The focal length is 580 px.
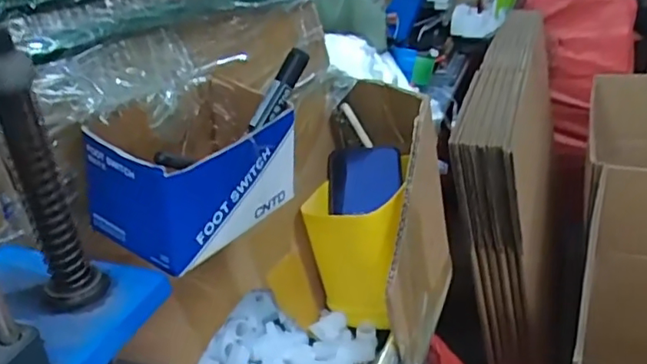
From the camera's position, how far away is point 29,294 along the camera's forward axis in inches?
12.25

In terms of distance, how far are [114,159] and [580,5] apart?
70.66 inches

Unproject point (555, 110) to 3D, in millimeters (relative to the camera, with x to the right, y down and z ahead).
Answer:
(760, -232, 1902)

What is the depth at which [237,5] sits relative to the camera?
1.539ft

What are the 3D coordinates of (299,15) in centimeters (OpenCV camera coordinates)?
(-2.4, -16.6, 58.0)

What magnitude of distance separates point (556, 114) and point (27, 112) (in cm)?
188.1

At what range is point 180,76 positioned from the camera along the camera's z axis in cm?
41.8

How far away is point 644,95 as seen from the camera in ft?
4.906

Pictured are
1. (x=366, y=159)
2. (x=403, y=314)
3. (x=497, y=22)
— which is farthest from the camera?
(x=497, y=22)

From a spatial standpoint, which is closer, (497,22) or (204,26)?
(204,26)

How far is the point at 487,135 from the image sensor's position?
88.5 cm

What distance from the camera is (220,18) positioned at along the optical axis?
0.454m

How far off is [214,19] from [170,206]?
18.3cm

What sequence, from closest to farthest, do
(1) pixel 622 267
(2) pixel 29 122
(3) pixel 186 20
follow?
(2) pixel 29 122 < (3) pixel 186 20 < (1) pixel 622 267

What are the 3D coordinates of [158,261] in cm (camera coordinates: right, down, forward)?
(-9.9, 4.8, 35.0)

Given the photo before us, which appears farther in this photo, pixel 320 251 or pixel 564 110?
pixel 564 110

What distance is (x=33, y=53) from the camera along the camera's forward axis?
0.338 metres

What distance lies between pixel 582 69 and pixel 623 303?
2.963 ft

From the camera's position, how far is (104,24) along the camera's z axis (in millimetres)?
364

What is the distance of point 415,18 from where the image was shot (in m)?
1.407

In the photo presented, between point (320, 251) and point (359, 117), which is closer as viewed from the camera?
point (320, 251)

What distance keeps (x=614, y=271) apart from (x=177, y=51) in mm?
1040

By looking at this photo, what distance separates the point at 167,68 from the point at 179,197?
0.125m
